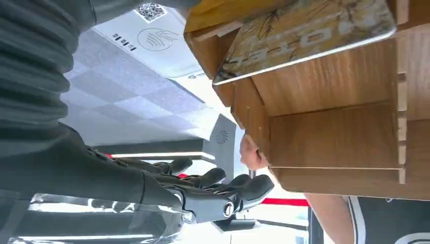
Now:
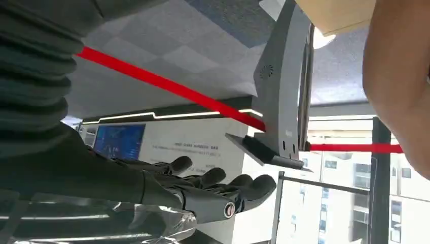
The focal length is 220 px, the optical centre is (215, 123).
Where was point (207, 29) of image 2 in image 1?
[164, 86]
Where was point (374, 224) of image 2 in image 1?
out of view
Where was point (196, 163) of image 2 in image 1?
hidden
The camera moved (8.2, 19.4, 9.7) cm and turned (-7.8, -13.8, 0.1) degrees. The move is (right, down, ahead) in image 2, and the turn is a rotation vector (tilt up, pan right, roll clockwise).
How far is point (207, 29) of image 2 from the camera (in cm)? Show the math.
In image 1: (164, 86)
Lens distortion: small
Without the rotation = (164, 86) rotated by (7.8, 13.8, -0.1) degrees = (217, 56)
Disparity in y = 56 − 29 = 27 px
Pixels from centre = 56 − 123 = -67 px
Depth = (focal length × move down − pixels from centre × move ahead) ÷ disparity = (220 × 19.4 − (-67) × 9.7) ÷ 27 = (4268 − (-649.9)) ÷ 27 = 4917.9 ÷ 27 = 182.1 cm
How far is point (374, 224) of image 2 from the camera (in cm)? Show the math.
In image 1: out of view, so can't triangulate
Depth by eye ≈ 246.0 cm
